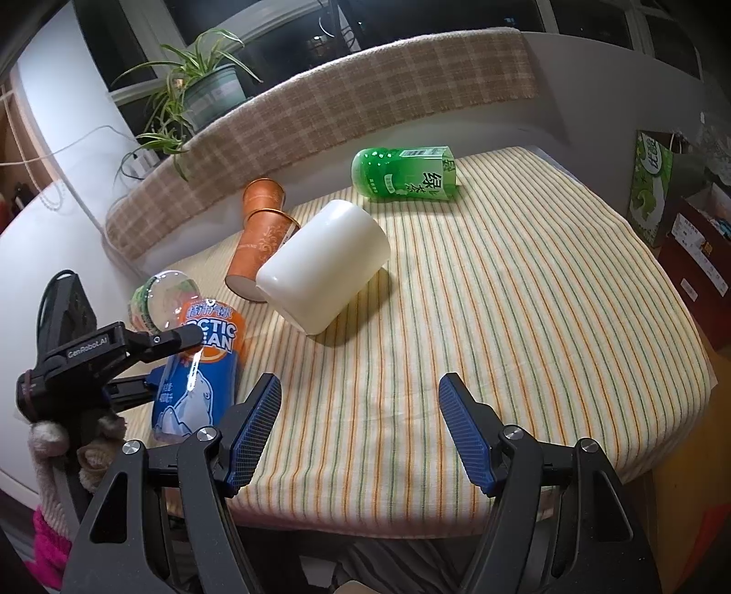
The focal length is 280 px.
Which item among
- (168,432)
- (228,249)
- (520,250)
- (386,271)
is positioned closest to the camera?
(168,432)

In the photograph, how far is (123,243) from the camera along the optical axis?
0.490 metres

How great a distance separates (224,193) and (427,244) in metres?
0.386

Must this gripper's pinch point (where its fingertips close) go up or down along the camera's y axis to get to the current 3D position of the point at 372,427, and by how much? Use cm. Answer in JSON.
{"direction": "down", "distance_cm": 4.2}

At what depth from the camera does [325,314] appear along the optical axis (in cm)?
20.5

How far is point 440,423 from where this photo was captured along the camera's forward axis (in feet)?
0.498

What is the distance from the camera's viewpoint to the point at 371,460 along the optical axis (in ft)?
0.496

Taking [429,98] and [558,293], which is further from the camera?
[429,98]

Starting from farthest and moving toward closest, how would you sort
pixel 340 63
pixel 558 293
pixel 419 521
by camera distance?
pixel 340 63
pixel 558 293
pixel 419 521

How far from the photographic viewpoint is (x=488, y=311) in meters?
0.189

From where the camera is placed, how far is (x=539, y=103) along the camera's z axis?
1.000ft

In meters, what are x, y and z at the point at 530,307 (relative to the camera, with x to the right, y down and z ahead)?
(0.122, 0.002, 0.176)

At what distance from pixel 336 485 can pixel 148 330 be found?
0.916ft

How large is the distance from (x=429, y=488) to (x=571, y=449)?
92mm

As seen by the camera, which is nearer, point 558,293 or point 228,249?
point 558,293

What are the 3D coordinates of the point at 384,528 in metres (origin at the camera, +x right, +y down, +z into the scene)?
(0.015, 0.134, 0.129)

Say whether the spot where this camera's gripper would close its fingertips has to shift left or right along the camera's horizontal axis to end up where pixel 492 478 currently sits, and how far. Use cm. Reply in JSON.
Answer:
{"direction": "right", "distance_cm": 3.4}

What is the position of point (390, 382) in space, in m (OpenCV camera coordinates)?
(0.020, 0.053, 0.183)

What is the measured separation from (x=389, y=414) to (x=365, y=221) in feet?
0.458

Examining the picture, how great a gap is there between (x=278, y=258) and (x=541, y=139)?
483 millimetres

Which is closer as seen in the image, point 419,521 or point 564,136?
point 419,521

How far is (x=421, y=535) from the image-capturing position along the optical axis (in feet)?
0.411

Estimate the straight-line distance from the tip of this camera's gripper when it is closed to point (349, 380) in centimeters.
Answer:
6.8

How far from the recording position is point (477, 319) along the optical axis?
188 mm

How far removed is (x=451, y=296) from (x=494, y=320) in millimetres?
41

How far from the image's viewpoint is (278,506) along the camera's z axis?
0.146m

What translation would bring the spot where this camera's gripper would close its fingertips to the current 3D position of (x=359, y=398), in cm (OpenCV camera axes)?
(-0.2, 2.7, 5.3)
